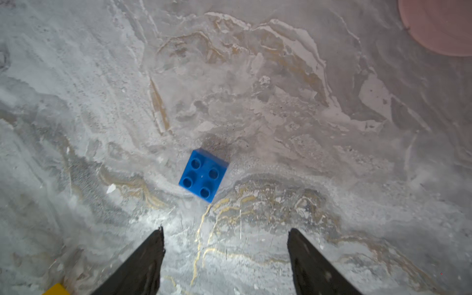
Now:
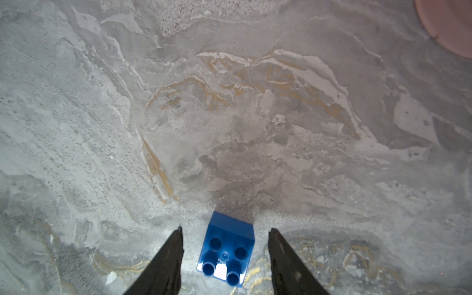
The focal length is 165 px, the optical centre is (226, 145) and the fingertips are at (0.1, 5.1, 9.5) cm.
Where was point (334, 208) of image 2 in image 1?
[296, 160]
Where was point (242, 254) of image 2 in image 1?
[214, 175]
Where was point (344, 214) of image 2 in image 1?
[303, 167]
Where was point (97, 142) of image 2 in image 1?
[113, 76]
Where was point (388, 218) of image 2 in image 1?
[338, 175]
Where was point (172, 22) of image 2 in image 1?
out of view
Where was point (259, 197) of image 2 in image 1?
[238, 142]
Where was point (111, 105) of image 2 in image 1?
[128, 47]
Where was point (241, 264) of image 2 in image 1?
[212, 182]
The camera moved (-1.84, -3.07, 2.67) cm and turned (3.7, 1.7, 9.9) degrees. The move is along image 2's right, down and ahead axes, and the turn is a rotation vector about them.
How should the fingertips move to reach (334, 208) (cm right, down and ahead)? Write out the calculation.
In image 1: (296, 160)
Lens distortion: small
Corrected for the turn = (296, 160) rotated by (-3.7, -1.7, -9.9) degrees = (293, 159)
Parallax in y = 159 - 208 = -49 px
Pixels from centre = 159 - 145 = 14 px
Depth = (focal length · move down - pixels from centre · move ahead) / parallax = (165 · (-3.07) - 14 · 2.67) / (-49) = (-506.55 - 37.38) / (-49) = -543.93 / (-49) = 11.1 cm
Right of the camera ≈ 7.3 cm
Down from the camera ≈ 3.9 cm
From the fingertips = (right, down, depth) - fingertips = (7.3, 3.9, 11.1) - (0.1, 5.1, 9.5) = (7.2, -1.2, 1.6) cm
If I closed now, would that point be between the fingertips? no
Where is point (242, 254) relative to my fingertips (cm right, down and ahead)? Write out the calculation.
In image 1: (214, 175)
Lens distortion: small
Corrected for the turn = (214, 175) rotated by (-3.7, -1.7, -9.9) degrees = (215, 188)
Parallax in y = 188 - 254 = -66 px
Pixels from centre = 188 - 145 = 43 px
Depth = (focal length · move down - pixels from centre · move ahead) / parallax = (165 · (-3.07) - 43 · 2.67) / (-66) = (-506.55 - 114.81) / (-66) = -621.36 / (-66) = 9.4 cm
Right of the camera ≈ 0.9 cm
Down from the camera ≈ 5.8 cm
From the fingertips = (right, down, depth) - fingertips = (0.9, 5.8, 9.4) - (0.1, 5.1, 9.5) = (0.8, 0.7, -0.1) cm
If I closed now, would that point be between the fingertips? yes
